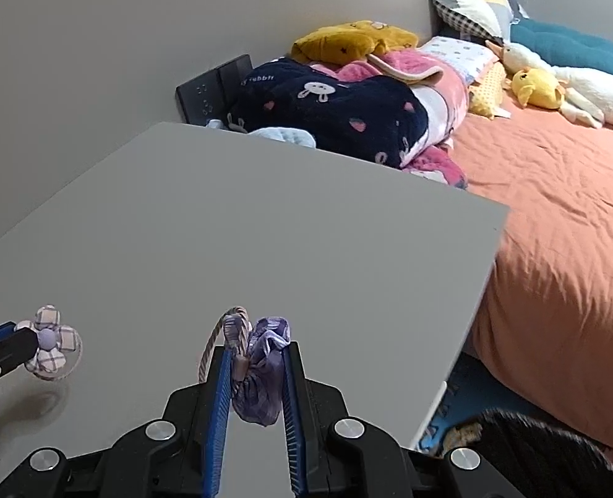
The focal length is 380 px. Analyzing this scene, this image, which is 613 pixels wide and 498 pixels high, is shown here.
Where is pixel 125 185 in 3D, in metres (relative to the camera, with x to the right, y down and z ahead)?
(-0.213, -0.078, 0.411)

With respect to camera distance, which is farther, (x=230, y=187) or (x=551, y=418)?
(x=551, y=418)

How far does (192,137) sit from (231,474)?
0.418 metres

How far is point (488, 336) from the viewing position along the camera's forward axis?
752 millimetres

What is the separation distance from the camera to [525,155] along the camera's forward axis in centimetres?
87.7

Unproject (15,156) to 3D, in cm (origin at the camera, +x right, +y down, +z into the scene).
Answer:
(-35.9, -12.1, 36.3)

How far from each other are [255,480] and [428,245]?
0.210 m

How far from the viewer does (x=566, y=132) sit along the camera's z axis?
0.961 m

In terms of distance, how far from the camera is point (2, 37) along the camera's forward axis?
286mm

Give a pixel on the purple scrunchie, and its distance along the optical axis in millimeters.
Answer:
(261, 369), 117 millimeters

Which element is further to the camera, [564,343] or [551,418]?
[551,418]

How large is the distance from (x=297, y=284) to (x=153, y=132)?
375 millimetres

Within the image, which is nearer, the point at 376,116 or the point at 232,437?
the point at 232,437

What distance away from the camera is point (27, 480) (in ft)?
0.154

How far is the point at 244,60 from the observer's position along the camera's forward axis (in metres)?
0.626

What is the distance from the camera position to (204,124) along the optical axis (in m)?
0.604

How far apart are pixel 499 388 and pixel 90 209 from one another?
37.10 inches

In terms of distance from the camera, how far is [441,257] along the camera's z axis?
28.1 cm
